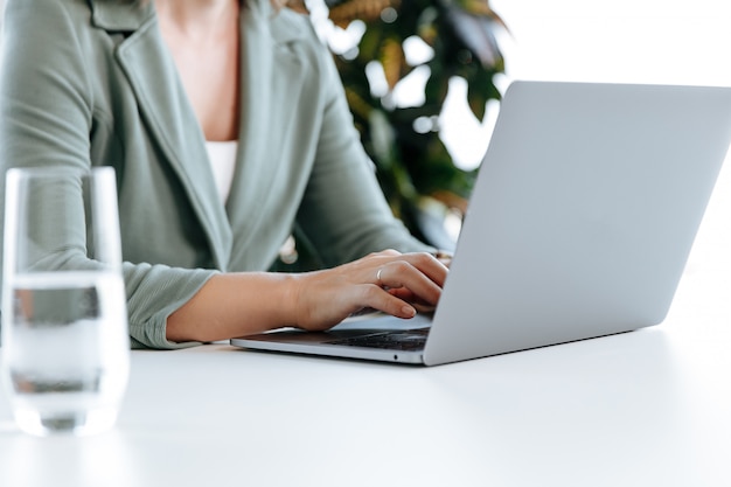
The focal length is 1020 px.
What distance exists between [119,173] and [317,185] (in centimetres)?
40

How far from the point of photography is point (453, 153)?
3205 millimetres

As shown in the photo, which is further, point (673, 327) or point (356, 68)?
point (356, 68)

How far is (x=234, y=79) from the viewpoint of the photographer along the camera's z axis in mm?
1722

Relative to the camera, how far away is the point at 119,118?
1.48m

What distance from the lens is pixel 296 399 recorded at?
76 centimetres

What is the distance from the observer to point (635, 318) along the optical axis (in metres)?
1.15

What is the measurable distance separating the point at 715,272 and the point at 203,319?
81.0 inches

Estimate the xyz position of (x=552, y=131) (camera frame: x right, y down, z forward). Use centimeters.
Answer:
(16, -9, 85)

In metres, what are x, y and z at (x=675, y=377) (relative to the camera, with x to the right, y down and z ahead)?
(0.26, 0.11, 0.86)

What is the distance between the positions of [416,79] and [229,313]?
2.19 metres

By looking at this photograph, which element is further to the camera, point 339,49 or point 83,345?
point 339,49

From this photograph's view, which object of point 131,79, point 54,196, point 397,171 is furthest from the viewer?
point 397,171

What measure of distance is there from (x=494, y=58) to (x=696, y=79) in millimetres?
729

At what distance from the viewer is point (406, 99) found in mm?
3199

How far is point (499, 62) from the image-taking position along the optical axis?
8.69 ft

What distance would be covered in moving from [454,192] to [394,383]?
1.92 meters

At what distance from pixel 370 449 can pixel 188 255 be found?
1.01m

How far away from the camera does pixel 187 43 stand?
1.70 meters

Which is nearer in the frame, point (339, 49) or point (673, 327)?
point (673, 327)

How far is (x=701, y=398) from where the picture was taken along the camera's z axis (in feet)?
2.50

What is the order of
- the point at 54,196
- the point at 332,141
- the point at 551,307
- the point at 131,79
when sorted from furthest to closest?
the point at 332,141 > the point at 131,79 > the point at 551,307 > the point at 54,196

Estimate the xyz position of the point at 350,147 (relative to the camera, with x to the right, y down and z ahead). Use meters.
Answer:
(-0.03, -0.17, 1.83)
